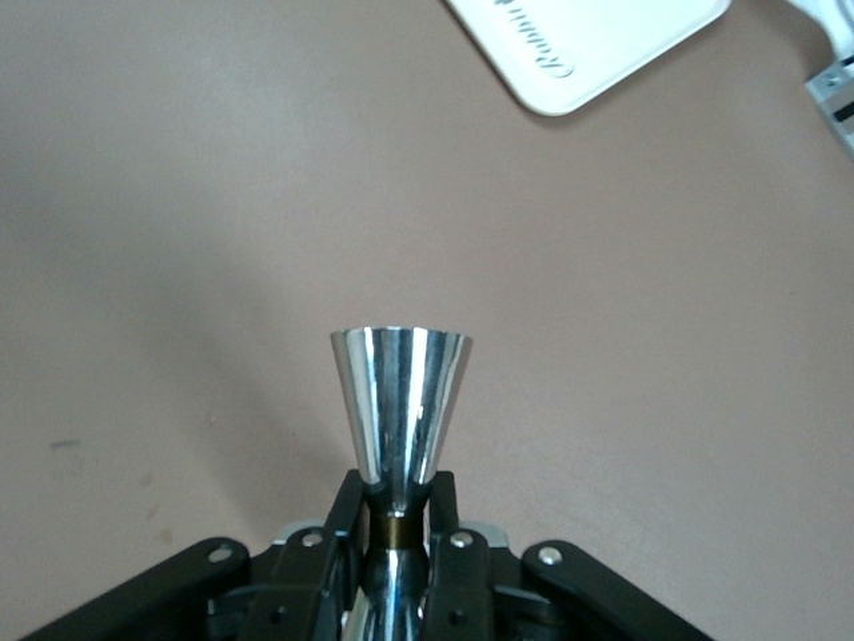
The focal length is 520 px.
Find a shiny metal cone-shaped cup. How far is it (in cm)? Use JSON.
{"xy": [402, 373], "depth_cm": 13.1}
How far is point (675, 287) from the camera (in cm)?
41.1
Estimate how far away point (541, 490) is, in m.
0.383
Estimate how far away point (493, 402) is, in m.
0.387
